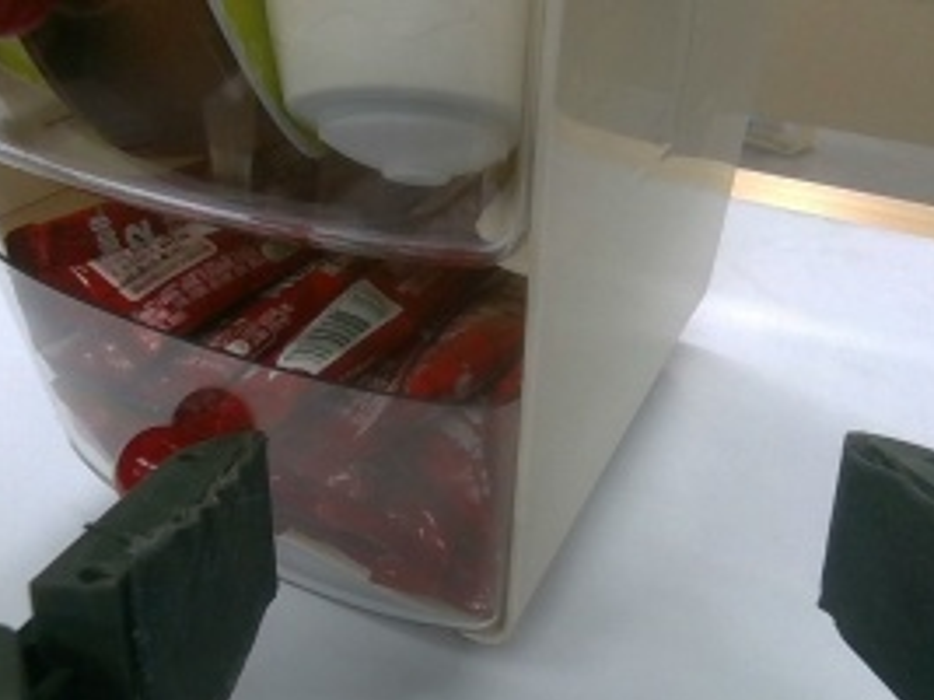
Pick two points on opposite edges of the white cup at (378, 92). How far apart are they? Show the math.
Physical size ≈ 3.1 cm
Opposite edges: (285, 92), (522, 92)
Size in pixels = 522 - 285 = 237 px
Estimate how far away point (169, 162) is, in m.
0.113
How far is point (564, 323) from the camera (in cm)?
11.8
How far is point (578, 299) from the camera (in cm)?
12.0
